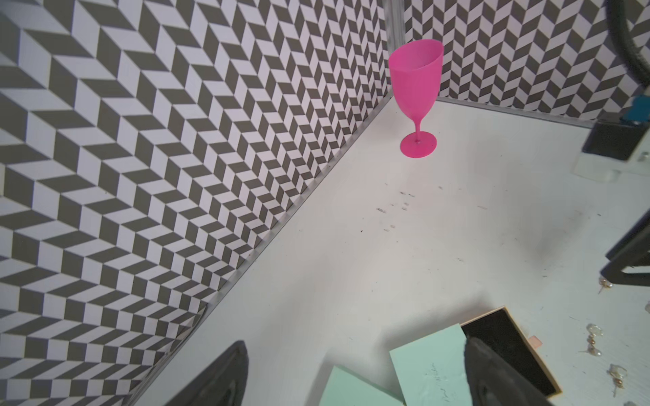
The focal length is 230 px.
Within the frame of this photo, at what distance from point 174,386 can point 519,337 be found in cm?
50.2

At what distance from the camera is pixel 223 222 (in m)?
0.415

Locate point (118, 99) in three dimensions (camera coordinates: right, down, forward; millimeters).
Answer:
(-251, -120, 261)

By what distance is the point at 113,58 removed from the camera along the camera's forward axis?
24.8 cm

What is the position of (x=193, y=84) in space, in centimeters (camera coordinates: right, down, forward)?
(-19.3, -16.0, 30.8)

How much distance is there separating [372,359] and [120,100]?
0.429 metres

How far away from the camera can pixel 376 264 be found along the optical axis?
37.1cm

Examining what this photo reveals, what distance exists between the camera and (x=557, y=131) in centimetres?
40.8

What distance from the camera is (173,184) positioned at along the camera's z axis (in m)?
0.336

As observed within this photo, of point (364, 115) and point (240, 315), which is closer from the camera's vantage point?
point (240, 315)

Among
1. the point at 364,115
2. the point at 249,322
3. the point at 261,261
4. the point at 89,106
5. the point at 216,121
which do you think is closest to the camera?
the point at 89,106

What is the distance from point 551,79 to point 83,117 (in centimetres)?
71.5

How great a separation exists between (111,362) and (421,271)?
0.507 m

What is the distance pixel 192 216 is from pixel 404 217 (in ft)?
1.174

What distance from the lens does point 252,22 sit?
330mm

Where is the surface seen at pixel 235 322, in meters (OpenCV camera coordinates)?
(-0.174, 0.182, 0.392)

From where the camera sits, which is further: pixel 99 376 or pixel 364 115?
pixel 364 115

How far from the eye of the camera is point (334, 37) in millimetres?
441

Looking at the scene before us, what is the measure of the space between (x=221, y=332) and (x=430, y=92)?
20.12 inches

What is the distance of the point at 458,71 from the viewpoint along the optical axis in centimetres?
52.7

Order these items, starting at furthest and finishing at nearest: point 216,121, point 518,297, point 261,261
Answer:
point 261,261 → point 216,121 → point 518,297

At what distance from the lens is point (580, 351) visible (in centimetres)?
25.3

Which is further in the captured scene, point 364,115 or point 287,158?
point 364,115
